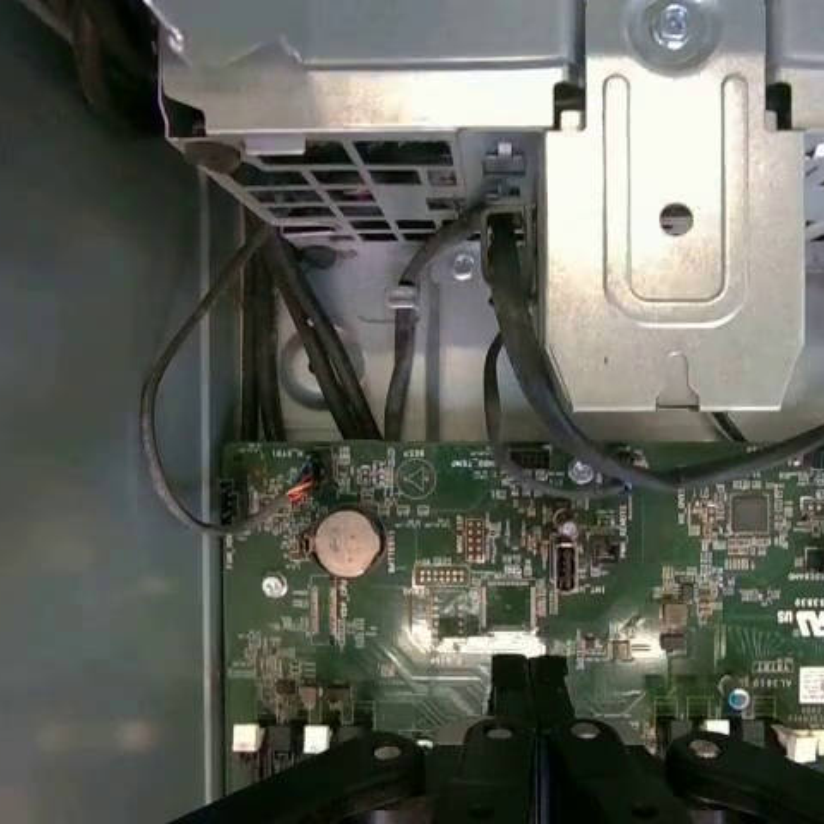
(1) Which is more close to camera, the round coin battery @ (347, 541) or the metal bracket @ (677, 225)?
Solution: The metal bracket
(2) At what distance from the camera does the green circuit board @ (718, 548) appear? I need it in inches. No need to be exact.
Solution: ~8 in
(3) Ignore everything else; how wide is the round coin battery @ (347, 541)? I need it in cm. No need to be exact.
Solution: ~2 cm
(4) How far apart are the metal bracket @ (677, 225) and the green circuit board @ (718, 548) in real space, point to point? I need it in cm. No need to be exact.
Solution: ~12 cm
